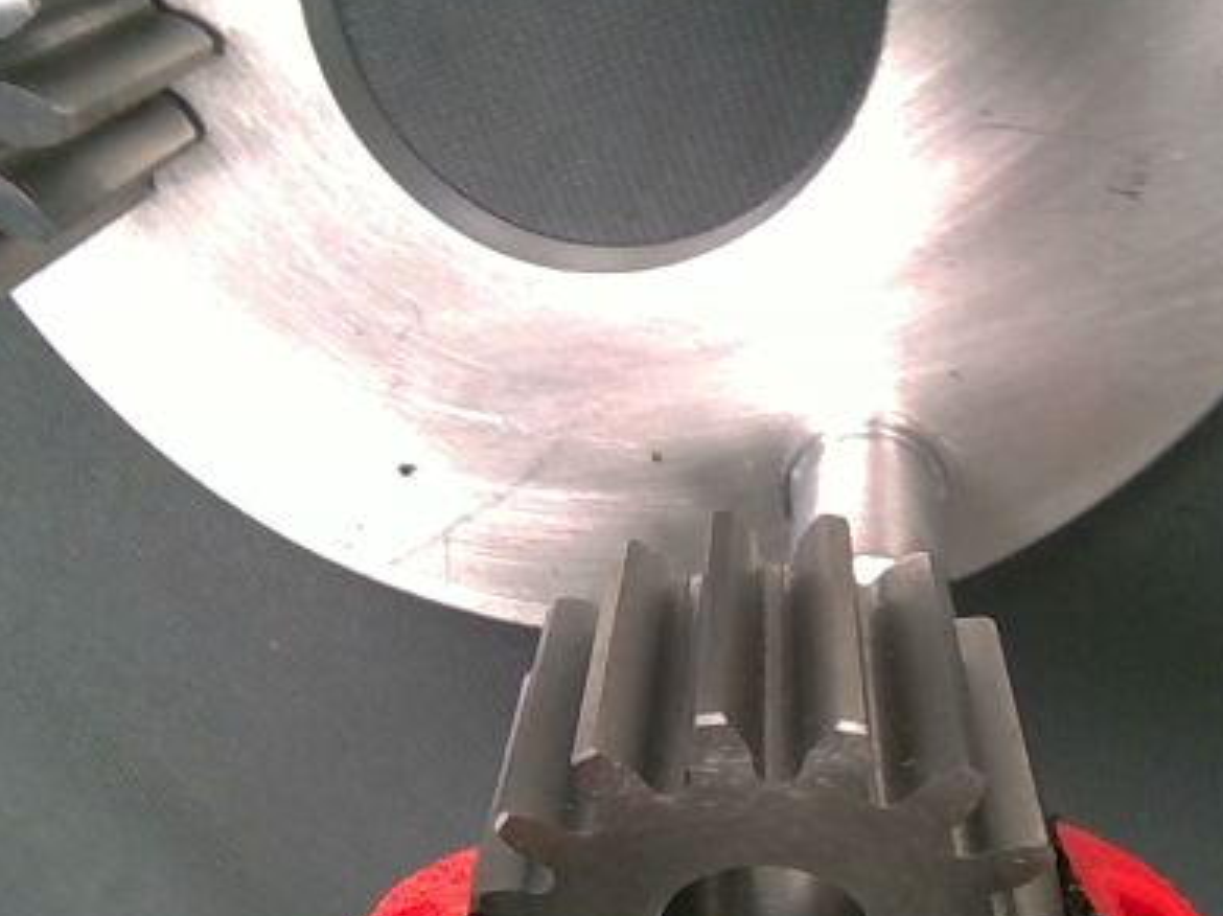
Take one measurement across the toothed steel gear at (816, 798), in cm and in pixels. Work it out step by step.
Physical size ≈ 3.9 cm
Edges: (483, 884), (1024, 746)
Apparent size = √((1024 − 483)² + (884 − 746)²) = 558 px
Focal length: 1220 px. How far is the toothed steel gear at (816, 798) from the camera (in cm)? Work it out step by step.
Depth = focal length × physical size ÷ apparent size = 1220 × 3.9 ÷ 558 = 8.5 cm
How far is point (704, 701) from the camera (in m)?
0.076
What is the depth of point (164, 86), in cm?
10.3
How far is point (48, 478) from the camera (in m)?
0.151
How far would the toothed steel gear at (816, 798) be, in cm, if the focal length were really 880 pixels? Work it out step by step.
Depth = focal length × physical size ÷ apparent size = 880 × 3.9 ÷ 558 = 6.2 cm
